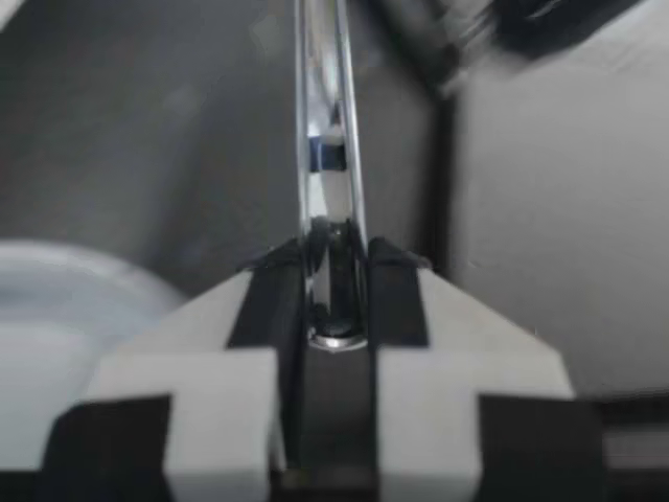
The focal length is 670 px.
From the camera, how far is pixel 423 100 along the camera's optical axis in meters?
0.80

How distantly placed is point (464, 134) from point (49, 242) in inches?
23.19

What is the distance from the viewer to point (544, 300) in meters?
0.60

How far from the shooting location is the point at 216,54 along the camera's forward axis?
46.3 cm

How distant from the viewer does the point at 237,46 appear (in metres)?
0.49

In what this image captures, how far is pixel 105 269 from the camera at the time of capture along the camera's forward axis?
12.91 inches

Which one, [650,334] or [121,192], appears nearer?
[121,192]

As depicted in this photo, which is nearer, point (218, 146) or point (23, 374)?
point (23, 374)

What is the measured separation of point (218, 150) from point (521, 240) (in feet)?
1.12

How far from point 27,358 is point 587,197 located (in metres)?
0.53

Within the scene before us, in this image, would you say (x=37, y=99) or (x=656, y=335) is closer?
(x=37, y=99)

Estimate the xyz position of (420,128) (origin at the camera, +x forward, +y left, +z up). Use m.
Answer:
(0.764, -0.102, 0.152)

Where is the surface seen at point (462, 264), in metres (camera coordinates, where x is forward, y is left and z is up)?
(0.671, -0.132, -0.003)

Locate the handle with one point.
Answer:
(325, 126)

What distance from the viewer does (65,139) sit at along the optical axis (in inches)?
13.21

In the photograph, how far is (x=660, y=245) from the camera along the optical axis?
1.880ft

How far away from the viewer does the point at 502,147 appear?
2.473ft

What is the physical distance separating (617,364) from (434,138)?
0.37 metres
